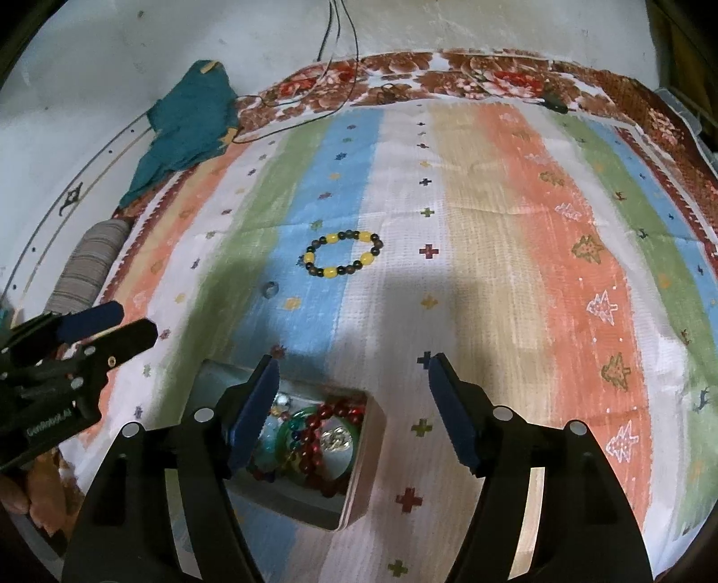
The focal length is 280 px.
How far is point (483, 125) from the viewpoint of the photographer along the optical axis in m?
0.409

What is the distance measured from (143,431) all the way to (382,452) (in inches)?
6.58

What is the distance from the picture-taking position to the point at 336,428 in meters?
0.201

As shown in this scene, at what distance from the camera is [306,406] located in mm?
214

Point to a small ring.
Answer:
[270,289]

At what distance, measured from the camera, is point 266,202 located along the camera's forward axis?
0.409 m

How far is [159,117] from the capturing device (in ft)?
2.460

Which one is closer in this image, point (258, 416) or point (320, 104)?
point (258, 416)

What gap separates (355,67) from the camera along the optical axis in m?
0.668

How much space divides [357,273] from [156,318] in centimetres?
30.3

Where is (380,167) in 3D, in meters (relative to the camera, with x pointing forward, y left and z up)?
(0.385, -0.034, 0.190)

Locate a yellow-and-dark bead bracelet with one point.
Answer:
(344, 253)

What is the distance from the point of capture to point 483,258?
257 mm

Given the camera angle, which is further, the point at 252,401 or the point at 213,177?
the point at 213,177

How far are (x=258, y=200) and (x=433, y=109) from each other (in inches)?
16.15

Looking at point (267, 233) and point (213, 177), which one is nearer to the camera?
point (267, 233)

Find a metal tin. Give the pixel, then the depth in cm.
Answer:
(372, 430), 15.0 cm

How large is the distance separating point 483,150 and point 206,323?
46.9 cm

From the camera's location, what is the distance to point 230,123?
2.266 ft

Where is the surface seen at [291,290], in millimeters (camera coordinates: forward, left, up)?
(296, 73, 2)
